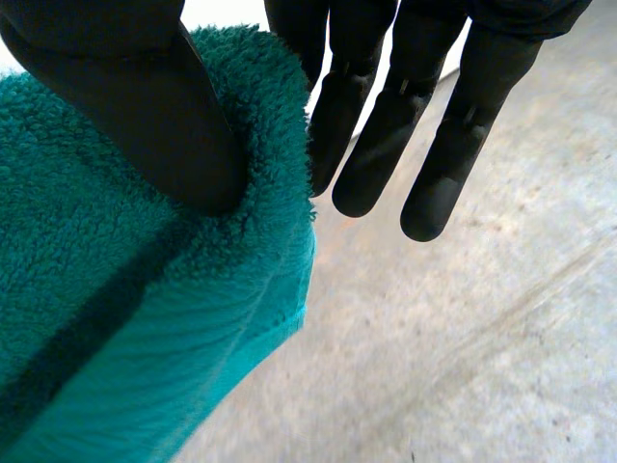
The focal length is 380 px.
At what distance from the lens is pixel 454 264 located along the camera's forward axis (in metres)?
0.692

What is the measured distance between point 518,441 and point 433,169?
1.801 ft

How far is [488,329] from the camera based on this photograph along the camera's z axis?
607mm

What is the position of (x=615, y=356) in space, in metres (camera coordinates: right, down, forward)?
(0.435, 0.179, 0.527)

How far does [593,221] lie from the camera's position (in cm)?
65.0

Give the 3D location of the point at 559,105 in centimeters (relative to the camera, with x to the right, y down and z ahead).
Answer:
(56.2, -27.1, 83.0)

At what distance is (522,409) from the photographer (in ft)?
1.739

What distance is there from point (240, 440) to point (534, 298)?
541mm

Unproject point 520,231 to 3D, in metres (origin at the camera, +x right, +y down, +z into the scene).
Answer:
(0.390, 0.007, 0.685)

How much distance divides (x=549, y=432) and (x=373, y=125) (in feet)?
1.855

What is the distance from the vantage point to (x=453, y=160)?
0.128m

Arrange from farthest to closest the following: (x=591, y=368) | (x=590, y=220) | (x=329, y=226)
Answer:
(x=329, y=226) → (x=590, y=220) → (x=591, y=368)

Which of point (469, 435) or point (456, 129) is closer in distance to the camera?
point (456, 129)

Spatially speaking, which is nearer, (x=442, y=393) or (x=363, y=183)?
(x=363, y=183)

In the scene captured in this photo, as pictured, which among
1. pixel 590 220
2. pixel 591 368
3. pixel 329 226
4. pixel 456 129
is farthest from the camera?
pixel 329 226

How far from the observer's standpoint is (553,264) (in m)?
0.630

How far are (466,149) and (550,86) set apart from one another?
0.954 m

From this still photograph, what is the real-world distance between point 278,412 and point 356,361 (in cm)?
15.9

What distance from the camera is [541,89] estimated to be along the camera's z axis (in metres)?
0.878

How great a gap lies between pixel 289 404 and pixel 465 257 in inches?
16.04

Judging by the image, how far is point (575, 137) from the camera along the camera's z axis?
30.11 inches

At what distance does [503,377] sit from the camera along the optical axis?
56.0 cm

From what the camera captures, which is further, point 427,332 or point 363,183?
point 427,332
